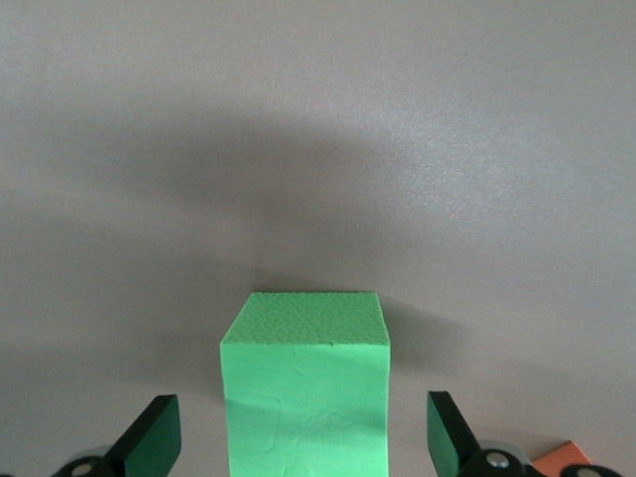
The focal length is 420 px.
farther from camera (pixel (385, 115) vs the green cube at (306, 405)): pixel (385, 115)
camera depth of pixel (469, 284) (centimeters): 19.3
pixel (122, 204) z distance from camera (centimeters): 19.3
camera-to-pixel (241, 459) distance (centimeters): 15.2
